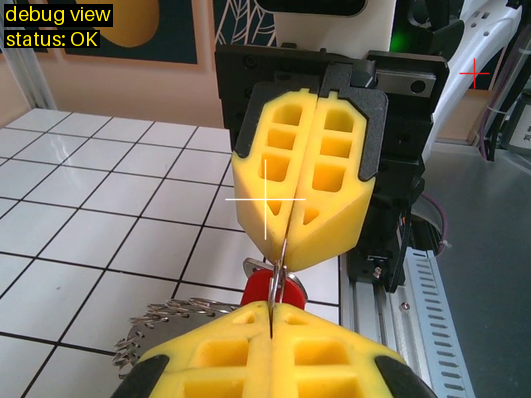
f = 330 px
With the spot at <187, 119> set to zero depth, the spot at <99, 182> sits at -22.3 centimetres.
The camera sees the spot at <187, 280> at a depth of 41.2 centimetres.
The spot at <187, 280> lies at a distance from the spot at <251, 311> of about 34.9 centimetres.
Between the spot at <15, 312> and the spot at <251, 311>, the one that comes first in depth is the spot at <251, 311>.
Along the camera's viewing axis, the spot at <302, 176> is 11.2 centimetres out.
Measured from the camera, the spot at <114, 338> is 35.3 centimetres away.
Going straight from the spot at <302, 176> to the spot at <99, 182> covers 53.2 centimetres.
